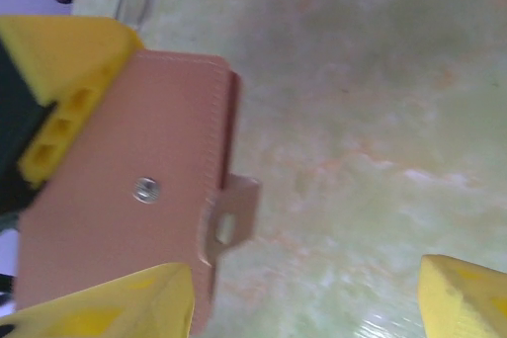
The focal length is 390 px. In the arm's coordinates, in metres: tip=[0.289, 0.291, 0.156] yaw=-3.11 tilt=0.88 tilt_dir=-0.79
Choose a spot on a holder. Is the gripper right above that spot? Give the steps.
Holder: pixel (126, 206)
Going straight down, the gripper lands at: (476, 225)
Offset right in the image ≈ -0.081 m
Offset up in the image ≈ 0.016 m
Image right, in the arm's axes = (cos(yaw), sin(yaw)) = (cos(-3.11), sin(-3.11)) = (-1.000, -0.032)
Image up, in the arm's axes = (-sin(yaw), cos(yaw)) = (0.032, -1.000)
Move = offset right × image right + offset up × image up = -0.081 × (-1.000, -0.032) + 0.016 × (0.032, -1.000) = (0.082, -0.013) m
New position = tip + move = (0.289, 0.291) + (0.082, -0.013) = (0.371, 0.278) m
Length of the move = √(0.082² + (-0.013)²) = 0.083 m
Lined up (within 0.02 m)? 0.083 ≥ 0.02, so no
